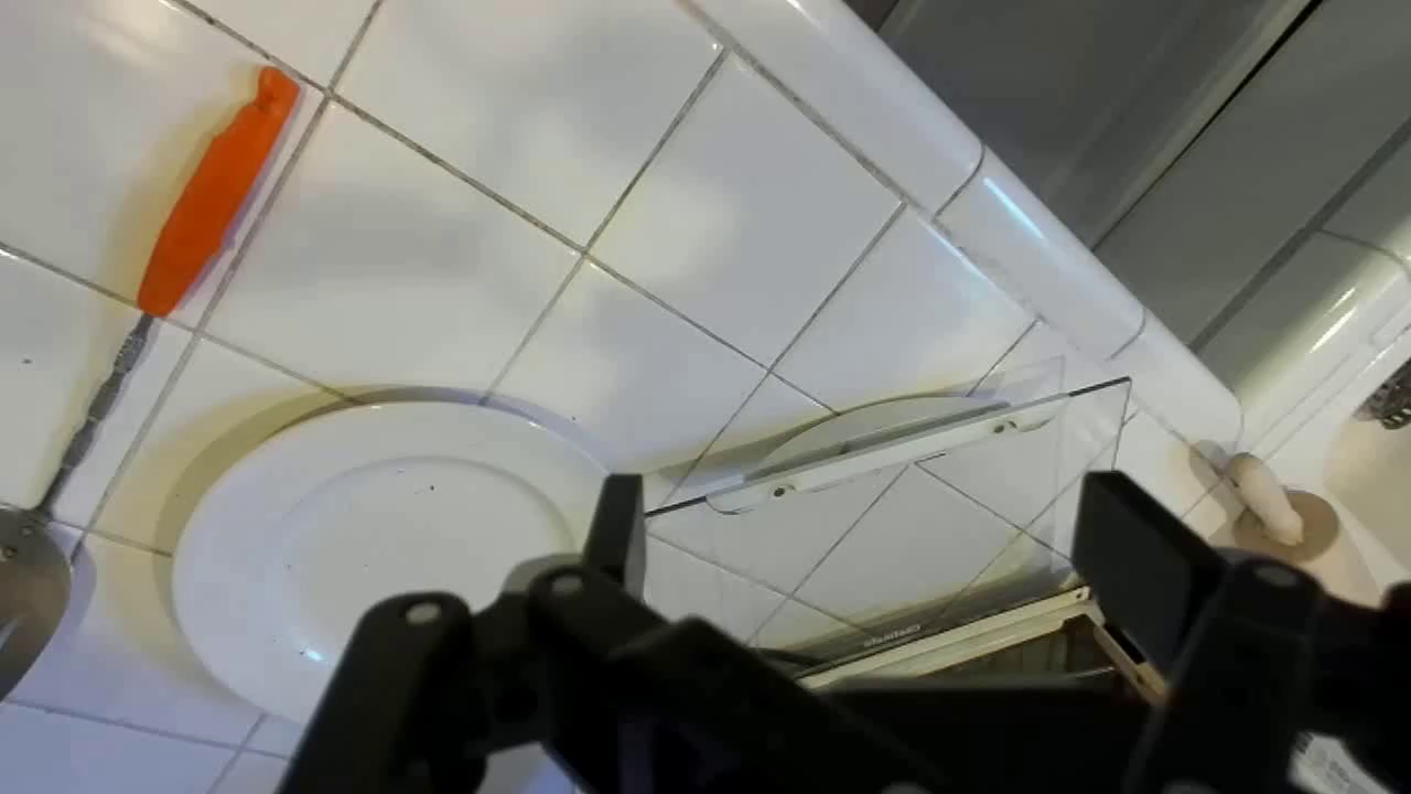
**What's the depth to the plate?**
about 37 centimeters

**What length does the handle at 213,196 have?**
about 10 centimeters

